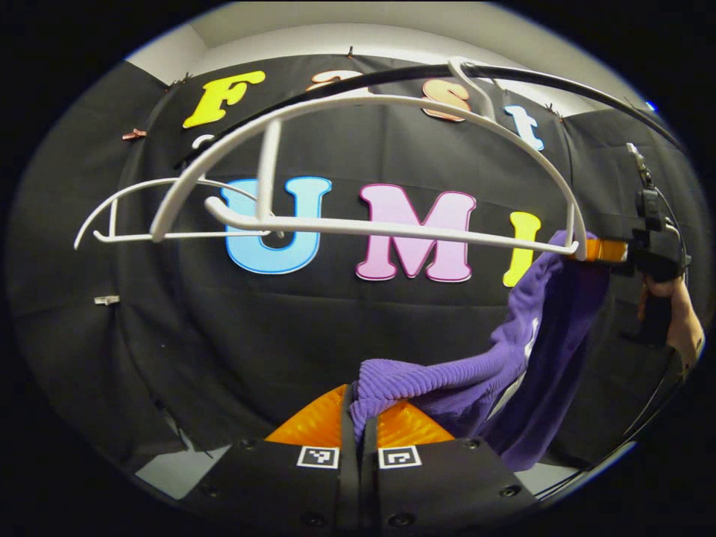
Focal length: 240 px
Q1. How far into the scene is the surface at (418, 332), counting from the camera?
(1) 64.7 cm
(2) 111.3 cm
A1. 1

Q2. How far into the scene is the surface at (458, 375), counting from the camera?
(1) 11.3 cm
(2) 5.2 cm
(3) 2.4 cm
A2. 1

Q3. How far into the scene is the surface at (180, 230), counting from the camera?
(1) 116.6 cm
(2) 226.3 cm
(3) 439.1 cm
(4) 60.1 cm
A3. 4

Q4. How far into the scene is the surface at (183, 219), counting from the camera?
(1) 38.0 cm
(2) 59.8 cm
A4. 2

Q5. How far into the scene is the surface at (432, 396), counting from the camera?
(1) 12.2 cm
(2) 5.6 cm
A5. 1

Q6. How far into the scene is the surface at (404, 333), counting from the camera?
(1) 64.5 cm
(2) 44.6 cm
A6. 1

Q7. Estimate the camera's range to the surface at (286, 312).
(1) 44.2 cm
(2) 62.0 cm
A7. 2

